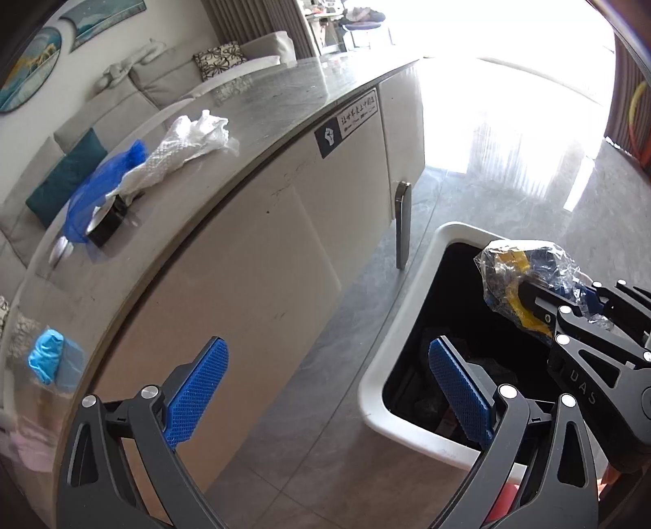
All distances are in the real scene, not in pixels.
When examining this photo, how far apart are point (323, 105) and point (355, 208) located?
131mm

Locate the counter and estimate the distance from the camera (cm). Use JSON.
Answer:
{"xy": [261, 106], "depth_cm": 21.9}

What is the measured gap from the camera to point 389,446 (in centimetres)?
35.5

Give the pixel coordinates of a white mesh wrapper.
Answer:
(183, 151)

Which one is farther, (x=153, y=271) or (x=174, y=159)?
(x=174, y=159)

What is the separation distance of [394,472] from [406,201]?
1.560ft

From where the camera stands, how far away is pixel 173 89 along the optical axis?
122.1 cm

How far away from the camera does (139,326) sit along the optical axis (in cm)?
11.1

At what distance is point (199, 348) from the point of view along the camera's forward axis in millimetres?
156

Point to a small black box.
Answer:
(108, 228)

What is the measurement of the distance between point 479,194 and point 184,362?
780mm

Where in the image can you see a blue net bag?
[102,191]

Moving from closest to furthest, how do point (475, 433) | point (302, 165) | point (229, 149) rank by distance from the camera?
point (475, 433) < point (229, 149) < point (302, 165)

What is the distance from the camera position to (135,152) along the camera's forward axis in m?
0.201

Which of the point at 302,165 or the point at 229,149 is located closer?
the point at 229,149

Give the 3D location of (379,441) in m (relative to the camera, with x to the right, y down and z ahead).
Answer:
(0.093, 0.302, 0.365)

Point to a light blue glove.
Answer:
[47, 356]

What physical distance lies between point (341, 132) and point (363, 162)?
0.058 meters

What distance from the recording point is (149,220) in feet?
0.456

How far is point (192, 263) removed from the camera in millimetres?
134

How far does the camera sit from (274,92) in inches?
9.92

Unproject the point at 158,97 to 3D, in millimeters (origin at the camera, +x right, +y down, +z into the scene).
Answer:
(-1225, -1274, 1175)
